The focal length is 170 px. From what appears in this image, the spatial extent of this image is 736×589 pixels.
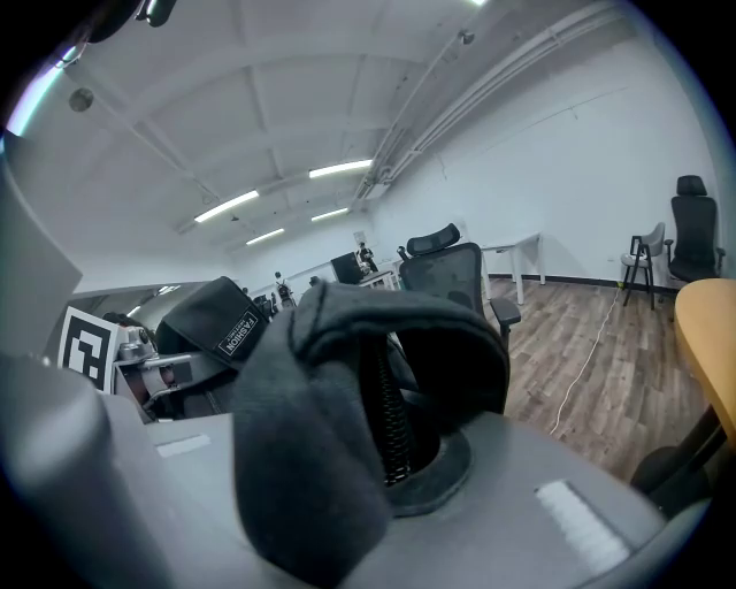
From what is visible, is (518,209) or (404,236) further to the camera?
(404,236)

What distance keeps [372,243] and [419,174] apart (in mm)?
3136

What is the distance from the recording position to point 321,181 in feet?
13.51

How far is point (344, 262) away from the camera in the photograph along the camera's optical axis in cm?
262.5

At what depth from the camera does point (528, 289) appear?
6.400ft

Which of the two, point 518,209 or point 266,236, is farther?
point 266,236

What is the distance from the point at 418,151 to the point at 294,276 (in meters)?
5.12

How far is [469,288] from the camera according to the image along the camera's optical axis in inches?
36.34

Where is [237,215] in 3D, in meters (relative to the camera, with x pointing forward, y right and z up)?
(3.900, -3.553, 2.227)

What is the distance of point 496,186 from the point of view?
2.11m

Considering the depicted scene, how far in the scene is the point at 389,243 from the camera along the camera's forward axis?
20.100 ft

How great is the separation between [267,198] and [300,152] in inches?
65.32

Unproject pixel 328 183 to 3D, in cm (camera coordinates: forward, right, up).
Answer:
(435.5, -107.7, 319.1)

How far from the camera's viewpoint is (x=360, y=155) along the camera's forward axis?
363.6 cm

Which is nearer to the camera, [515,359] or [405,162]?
[515,359]

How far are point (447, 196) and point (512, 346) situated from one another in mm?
3154

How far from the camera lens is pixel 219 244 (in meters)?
4.55
